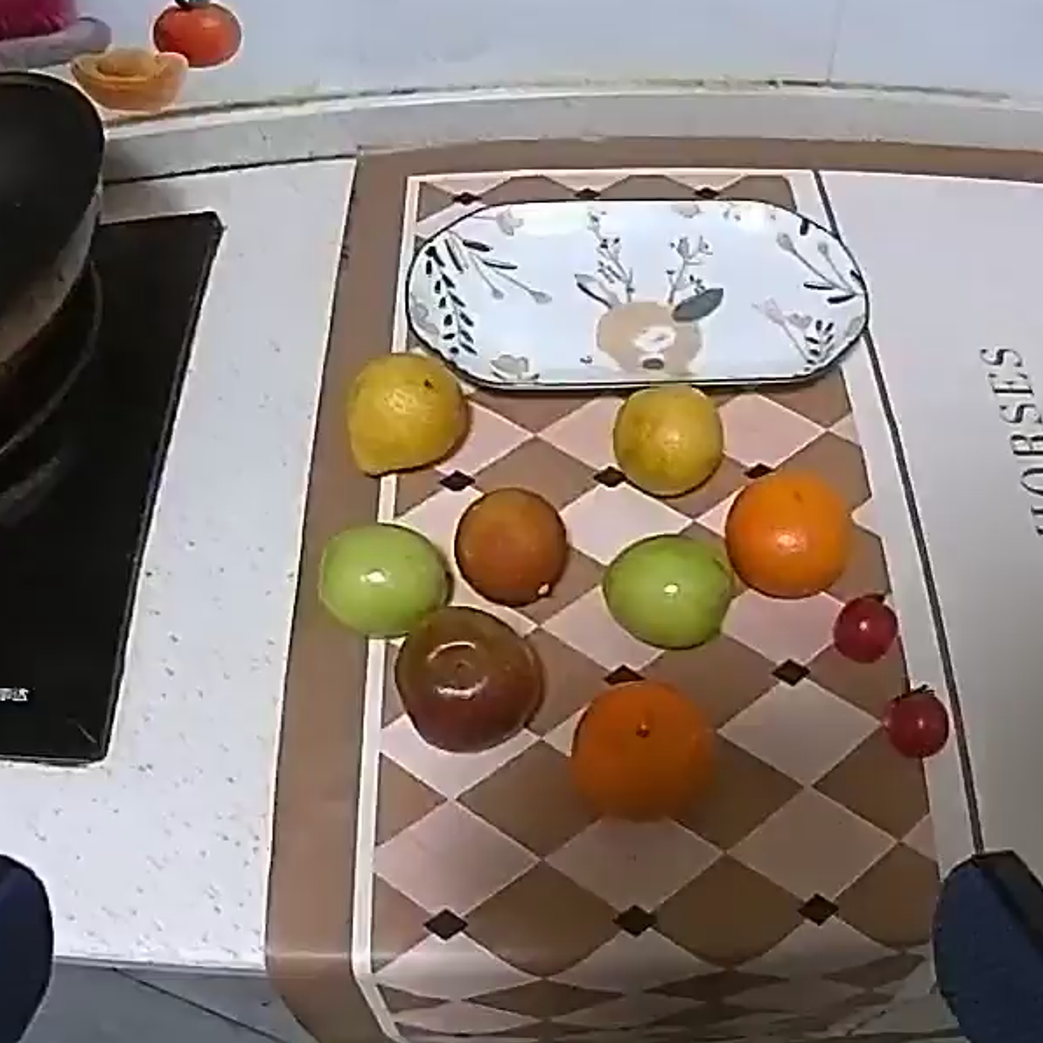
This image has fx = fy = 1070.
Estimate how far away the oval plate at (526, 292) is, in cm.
65.3
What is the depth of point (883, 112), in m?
0.706
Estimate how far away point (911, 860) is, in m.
0.455
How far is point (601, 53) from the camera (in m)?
0.688
